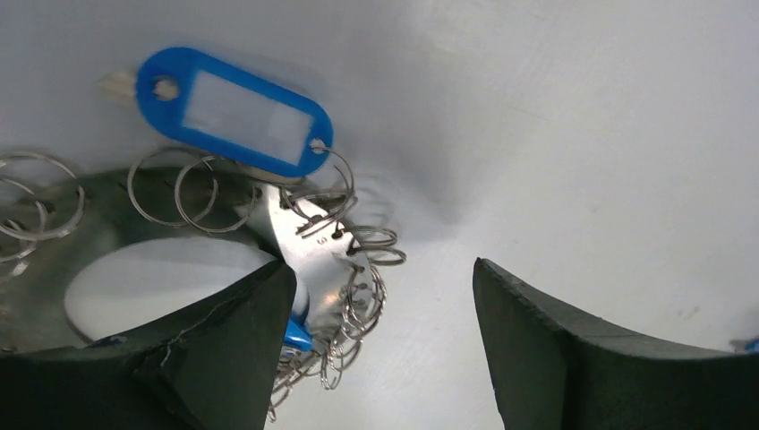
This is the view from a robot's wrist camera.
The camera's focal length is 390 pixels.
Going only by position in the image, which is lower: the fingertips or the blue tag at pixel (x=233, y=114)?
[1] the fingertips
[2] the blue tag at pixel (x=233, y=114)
[1]
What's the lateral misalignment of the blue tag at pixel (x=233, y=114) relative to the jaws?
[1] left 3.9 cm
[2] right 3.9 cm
[1]
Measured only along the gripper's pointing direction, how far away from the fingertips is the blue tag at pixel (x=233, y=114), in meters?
0.007 m.
